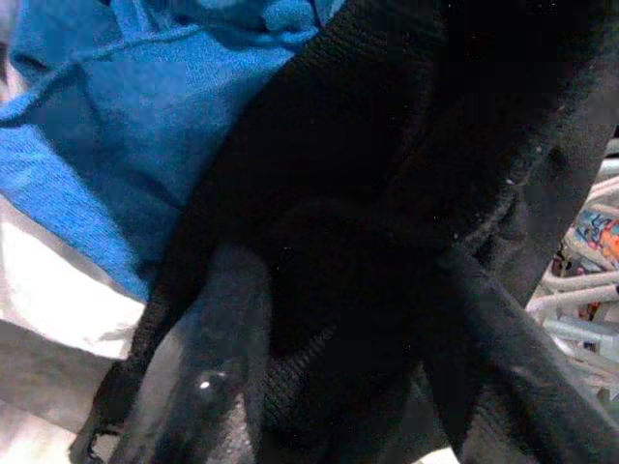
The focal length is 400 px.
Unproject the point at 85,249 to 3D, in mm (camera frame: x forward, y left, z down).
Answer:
(92, 53, 4)

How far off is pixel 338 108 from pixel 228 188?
3.3 cm

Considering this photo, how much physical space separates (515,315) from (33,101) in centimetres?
10.4

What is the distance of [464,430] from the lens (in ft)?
0.206

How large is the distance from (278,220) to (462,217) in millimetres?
45

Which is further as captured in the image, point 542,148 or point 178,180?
point 178,180

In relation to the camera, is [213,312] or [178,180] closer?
[213,312]

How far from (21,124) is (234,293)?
0.061 meters

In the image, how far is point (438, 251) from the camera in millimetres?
80

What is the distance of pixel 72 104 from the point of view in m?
0.088

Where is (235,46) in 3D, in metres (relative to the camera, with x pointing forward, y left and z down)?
(0.099, 0.020, -0.047)

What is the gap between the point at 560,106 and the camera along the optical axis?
0.065 m

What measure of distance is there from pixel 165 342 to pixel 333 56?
0.217ft

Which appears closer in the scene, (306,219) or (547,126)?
(547,126)

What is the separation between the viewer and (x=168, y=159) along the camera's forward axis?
93 mm

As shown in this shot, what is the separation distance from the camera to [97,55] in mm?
90

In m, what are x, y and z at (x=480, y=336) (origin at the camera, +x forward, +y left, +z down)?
(0.064, -0.027, 0.017)

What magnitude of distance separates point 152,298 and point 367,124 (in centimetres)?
6.8

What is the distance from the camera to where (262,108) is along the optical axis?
0.314ft

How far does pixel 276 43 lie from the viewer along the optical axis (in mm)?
100

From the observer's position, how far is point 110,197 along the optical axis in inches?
3.67
